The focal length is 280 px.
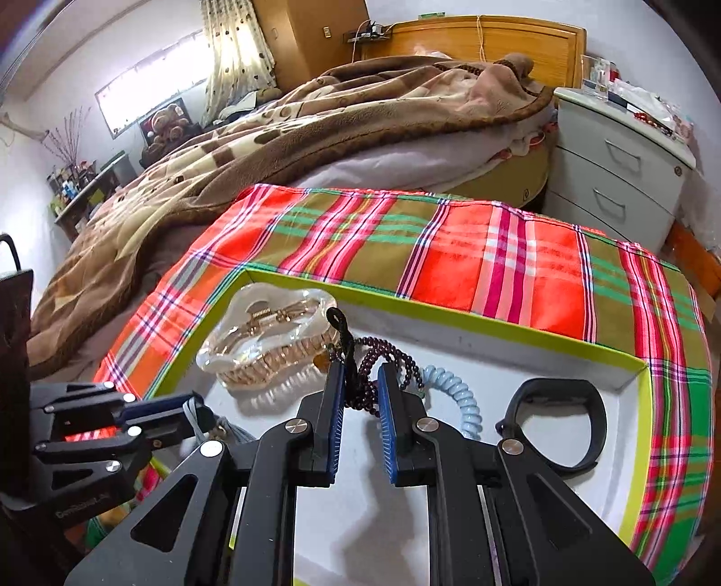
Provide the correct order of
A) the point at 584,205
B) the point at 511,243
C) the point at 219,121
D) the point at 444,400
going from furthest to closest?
the point at 219,121 → the point at 584,205 → the point at 511,243 → the point at 444,400

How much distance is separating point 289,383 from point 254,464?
10.3cm

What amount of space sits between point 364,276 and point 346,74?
127.9 centimetres

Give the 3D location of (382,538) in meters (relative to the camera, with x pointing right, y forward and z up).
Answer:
(0.012, 0.099, -0.116)

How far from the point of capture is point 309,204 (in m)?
0.286

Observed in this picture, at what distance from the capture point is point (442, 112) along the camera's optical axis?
434mm

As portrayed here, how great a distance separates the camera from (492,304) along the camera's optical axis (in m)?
0.166

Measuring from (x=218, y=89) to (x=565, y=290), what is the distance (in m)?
2.558

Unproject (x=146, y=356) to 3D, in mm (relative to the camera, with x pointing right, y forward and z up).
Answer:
(-205, 207, -52)

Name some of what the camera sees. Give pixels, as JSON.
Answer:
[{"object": "pale blue spiral tie", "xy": [464, 401]}, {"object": "black band", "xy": [559, 424]}, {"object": "dark beaded bracelet", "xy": [374, 370]}]

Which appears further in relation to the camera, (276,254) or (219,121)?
(219,121)

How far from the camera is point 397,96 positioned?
2.395ft

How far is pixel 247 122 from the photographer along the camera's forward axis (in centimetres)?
83.7

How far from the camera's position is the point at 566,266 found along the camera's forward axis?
0.167 meters

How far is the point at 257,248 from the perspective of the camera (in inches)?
10.50

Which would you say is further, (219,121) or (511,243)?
(219,121)

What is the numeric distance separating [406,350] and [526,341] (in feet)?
0.231

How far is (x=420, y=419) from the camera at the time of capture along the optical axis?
82 millimetres
